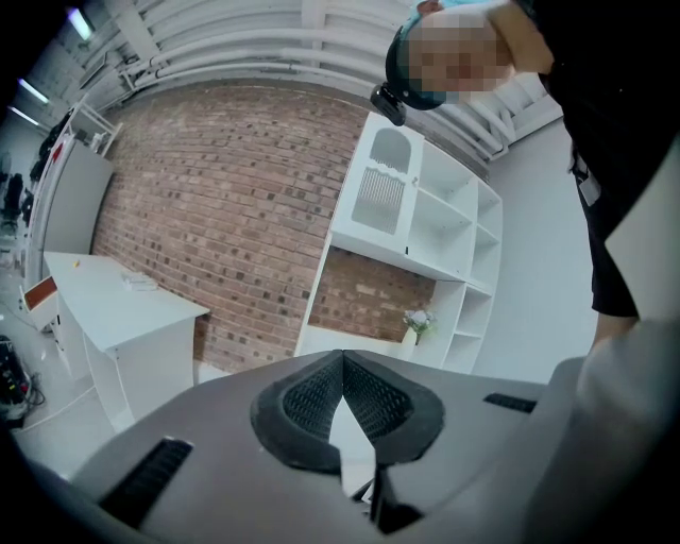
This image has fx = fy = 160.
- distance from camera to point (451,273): 65.5 cm
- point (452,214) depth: 69.5 cm
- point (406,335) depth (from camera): 79.0 cm
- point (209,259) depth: 74.2 cm
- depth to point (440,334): 72.7 cm
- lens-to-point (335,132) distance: 86.3 cm
